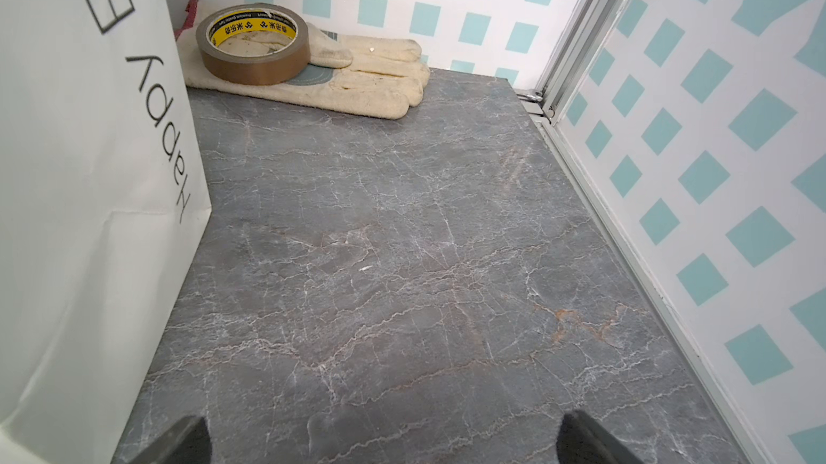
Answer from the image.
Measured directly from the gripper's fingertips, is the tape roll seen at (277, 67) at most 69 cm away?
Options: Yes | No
Yes
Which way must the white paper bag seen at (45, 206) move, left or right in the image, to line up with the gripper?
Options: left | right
right
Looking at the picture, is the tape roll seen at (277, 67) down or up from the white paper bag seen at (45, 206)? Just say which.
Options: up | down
up
